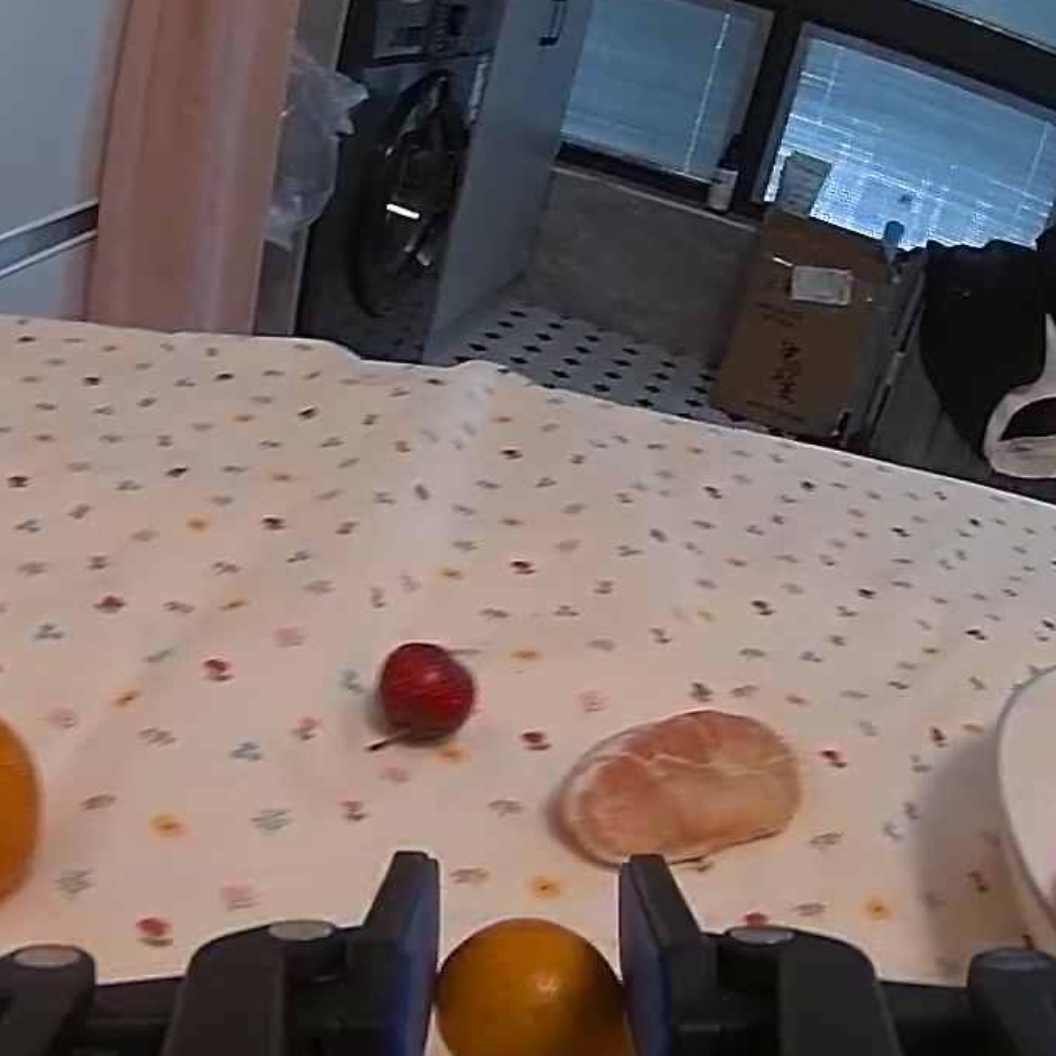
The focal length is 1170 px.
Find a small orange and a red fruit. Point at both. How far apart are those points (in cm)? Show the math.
Small orange: pixel (534, 1009), depth ≈ 12.7 cm
Red fruit: pixel (428, 690), depth ≈ 29.1 cm
Gap across the image ≈ 3.7 cm
Depth gap = 29.1 - 12.7 = 16.4 cm
Straight-line distance = √(gap across the image² + depth gap²) = √(3.7² + 16.4²) = 16.8 cm
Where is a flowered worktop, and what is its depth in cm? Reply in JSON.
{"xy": [81, 534], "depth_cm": 33.9}
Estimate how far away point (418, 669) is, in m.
0.292
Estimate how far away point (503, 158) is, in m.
2.279
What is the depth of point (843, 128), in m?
2.569
